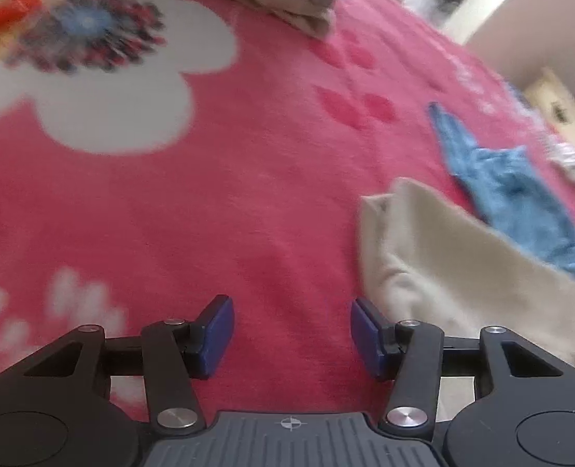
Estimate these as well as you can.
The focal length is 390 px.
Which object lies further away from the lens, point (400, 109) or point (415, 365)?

Point (400, 109).

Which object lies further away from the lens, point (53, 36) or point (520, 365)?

Point (53, 36).

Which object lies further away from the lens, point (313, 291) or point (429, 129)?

Point (429, 129).

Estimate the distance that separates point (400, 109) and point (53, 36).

33.2 cm.

